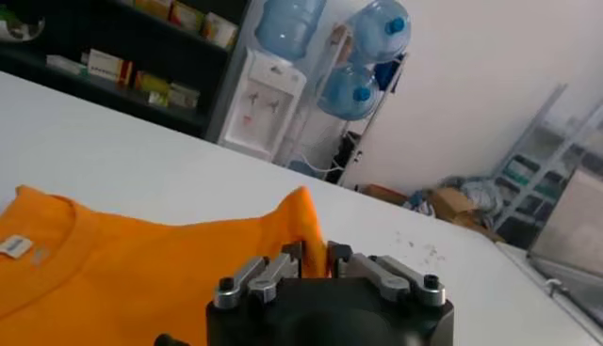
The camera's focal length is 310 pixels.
<question>The small label at (14, 246) — depth in cm? Reply in plain English.</question>
<answer>23.4 cm, roughly.</answer>
<question>the spot at (289, 214) vs the spot at (524, 68), which is further away
Reply in plain English.</question>
<answer>The spot at (524, 68), it's more distant.</answer>
<question>How far are the spot at (554, 65) and the small label at (14, 246) from each other in cm? Reply in plain English.</question>
<answer>approx 273.2 cm</answer>
<question>Which of these two is further from the camera: the shirt at (303, 218), the spot at (554, 65)? Reply in plain English.</question>
<answer>It would be the spot at (554, 65).</answer>
